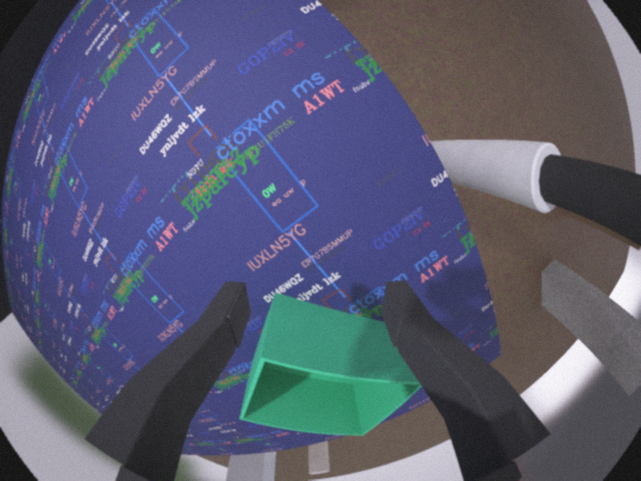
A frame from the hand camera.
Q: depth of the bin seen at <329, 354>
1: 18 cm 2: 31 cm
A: 1: 18 cm
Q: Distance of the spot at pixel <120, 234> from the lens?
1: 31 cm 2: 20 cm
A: 2: 20 cm
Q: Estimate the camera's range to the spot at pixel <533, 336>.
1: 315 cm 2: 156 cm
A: 2: 156 cm
